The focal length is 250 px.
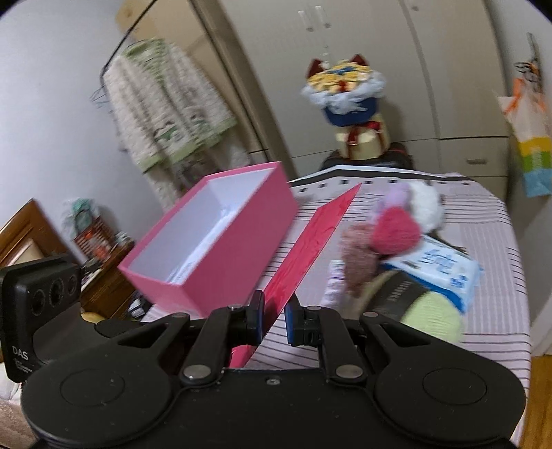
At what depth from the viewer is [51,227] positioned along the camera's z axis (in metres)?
1.104

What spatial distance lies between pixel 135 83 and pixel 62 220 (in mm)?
889

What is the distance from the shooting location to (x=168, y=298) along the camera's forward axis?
33.0 centimetres

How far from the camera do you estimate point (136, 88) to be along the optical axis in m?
0.882

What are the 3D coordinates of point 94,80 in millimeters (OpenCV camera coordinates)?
(-1173, -1046, 1140)

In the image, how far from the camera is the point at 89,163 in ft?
4.104

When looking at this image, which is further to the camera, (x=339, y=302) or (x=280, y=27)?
(x=280, y=27)

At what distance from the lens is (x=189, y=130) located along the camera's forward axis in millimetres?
1097

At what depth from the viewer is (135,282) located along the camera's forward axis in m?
0.374

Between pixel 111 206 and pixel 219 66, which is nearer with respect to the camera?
pixel 219 66

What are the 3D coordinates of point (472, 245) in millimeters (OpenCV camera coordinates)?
(283, 8, 283)

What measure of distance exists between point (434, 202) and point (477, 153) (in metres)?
0.854

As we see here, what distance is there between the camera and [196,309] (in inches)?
11.92

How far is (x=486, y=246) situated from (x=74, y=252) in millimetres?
1799

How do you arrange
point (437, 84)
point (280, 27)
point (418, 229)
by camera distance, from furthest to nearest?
point (280, 27) > point (437, 84) > point (418, 229)

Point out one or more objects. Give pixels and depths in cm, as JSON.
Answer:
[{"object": "open pink box", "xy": [227, 263], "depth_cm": 34.1}, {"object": "white plush", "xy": [424, 204], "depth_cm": 30.7}, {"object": "wipes pack", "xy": [438, 266], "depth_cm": 25.4}, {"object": "pink pompom", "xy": [396, 231], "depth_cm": 26.4}]

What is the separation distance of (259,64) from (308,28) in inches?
10.95

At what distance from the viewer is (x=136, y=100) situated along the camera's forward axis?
0.896 metres
